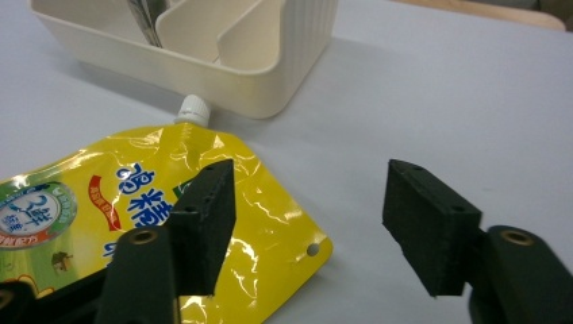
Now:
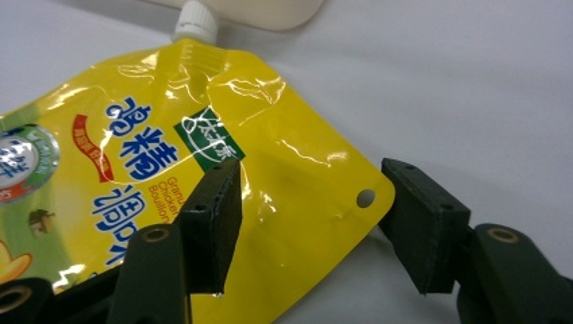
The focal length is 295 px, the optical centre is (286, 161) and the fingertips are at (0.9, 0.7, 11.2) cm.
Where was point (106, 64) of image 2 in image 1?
[119, 135]
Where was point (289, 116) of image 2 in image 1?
[262, 186]
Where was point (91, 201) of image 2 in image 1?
[102, 246]
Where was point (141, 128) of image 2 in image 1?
[146, 189]
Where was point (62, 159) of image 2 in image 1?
[79, 211]
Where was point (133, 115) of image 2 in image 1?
[139, 178]
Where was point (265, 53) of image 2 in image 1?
[244, 135]
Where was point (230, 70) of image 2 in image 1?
[218, 148]
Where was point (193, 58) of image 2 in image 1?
[191, 138]
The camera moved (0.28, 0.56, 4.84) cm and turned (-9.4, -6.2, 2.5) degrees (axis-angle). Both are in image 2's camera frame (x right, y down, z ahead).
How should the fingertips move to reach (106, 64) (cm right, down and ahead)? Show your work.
Same point in image 1: (119, 135)
Lens distortion: small
Without the rotation = (119, 135) rotated by (9.4, 6.2, -2.5) degrees = (153, 94)
Parallax in x = 153 - 106 = 47 px
Pixels from centre = 153 - 286 = -133 px
Depth = (focal length * move right - pixels from centre * move ahead) / parallax = (295 * 0.28 - (-133) * 4.84) / 47 = (82.6 - (-643.72)) / 47 = 726.32 / 47 = 15.5 cm
Right of the camera ≈ -9.6 cm
Down from the camera ≈ -5.2 cm
From the fingertips = (right, down, depth) - fingertips = (-9.6, -5.2, 15.5) - (0.9, 0.7, 11.2) = (-10.5, -5.9, 4.3) cm
Between the fingers? no
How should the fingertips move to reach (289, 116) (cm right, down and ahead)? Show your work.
Same point in image 1: (262, 186)
Lens distortion: small
Without the rotation = (262, 186) rotated by (9.4, 6.2, -2.5) degrees = (294, 138)
Parallax in y = 138 - 116 = 22 px
Pixels from centre = 138 - 161 = -23 px
Depth = (focal length * move down - pixels from centre * move ahead) / parallax = (295 * 0.56 - (-23) * 4.84) / 22 = (165.2 - (-111.32)) / 22 = 276.52 / 22 = 12.6 cm
Right of the camera = (x - centre x) * depth / focal length = (289 - 286) * 12.6 / 295 = 0.1 cm
Down from the camera = (y - centre y) * depth / focal length = (116 - 161) * 12.6 / 295 = -1.9 cm
From the fingertips = (right, down, depth) - fingertips = (0.1, -1.9, 12.6) - (0.9, 0.7, 11.2) = (-0.8, -2.6, 1.4) cm
Between the fingers? no
